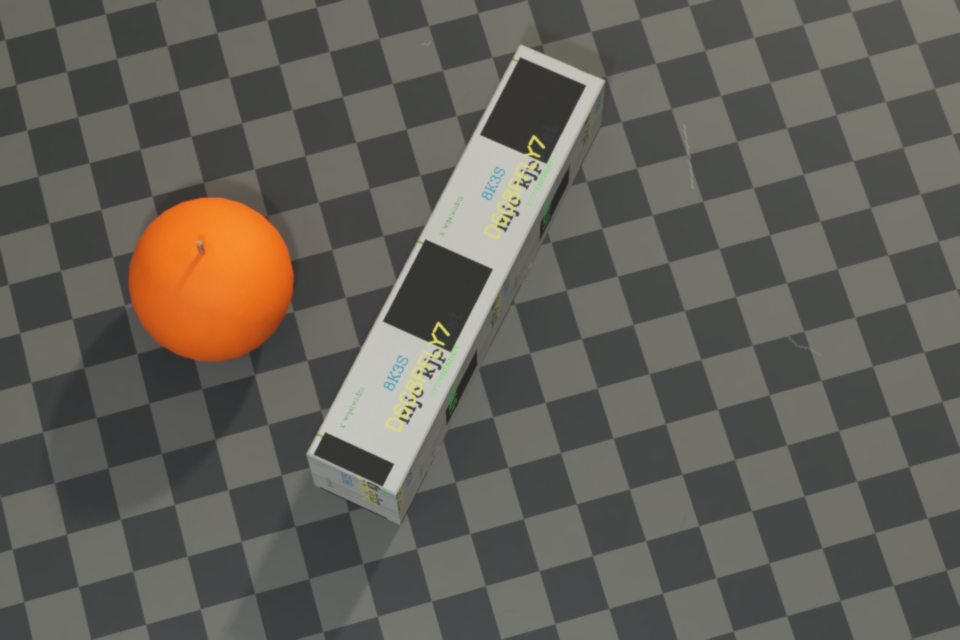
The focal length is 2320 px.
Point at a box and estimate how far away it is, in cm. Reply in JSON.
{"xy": [457, 286], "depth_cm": 89.4}
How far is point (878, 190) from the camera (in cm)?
95.6
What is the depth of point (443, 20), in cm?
98.3
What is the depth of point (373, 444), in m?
0.873
